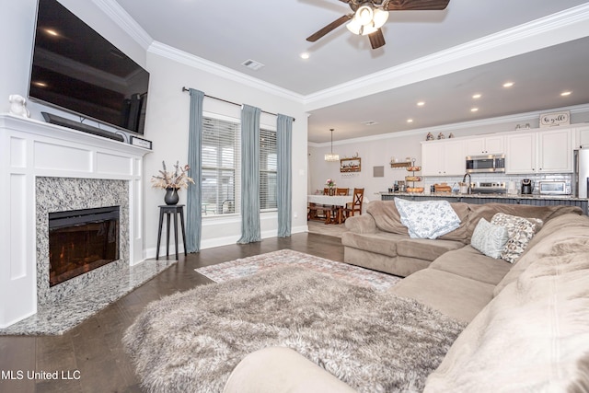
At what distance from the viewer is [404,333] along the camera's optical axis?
3.34ft

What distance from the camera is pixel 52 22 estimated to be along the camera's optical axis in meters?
2.15

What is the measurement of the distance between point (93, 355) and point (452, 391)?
6.63 feet

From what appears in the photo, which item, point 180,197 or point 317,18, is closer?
point 317,18

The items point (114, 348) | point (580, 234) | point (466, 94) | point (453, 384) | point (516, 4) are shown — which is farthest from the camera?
point (466, 94)

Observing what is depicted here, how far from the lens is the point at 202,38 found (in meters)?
3.64

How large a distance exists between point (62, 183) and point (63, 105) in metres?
0.70

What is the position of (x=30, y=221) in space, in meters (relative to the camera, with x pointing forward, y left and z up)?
(2.06, 2.09, -0.20)

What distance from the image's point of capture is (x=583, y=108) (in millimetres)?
5586

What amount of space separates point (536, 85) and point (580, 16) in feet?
5.65

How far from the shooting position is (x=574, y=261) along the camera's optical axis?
2.34 feet

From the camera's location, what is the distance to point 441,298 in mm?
1441

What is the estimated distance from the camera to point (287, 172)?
561 centimetres

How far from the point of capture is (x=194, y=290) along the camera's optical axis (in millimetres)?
2004

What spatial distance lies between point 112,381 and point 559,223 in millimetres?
2950

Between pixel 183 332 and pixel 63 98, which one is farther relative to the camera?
pixel 63 98

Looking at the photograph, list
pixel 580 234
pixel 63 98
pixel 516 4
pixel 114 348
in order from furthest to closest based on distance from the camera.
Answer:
pixel 516 4 > pixel 63 98 > pixel 114 348 > pixel 580 234

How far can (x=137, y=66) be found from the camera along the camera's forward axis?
3.19 meters

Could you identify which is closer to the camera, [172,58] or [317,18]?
[317,18]

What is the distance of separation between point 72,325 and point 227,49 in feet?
12.5

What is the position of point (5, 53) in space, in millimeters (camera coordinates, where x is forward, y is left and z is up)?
(1992, 2210, 1093)

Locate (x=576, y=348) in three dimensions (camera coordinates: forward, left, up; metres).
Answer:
(0.36, -0.39, -0.21)

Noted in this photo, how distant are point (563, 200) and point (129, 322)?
601 cm
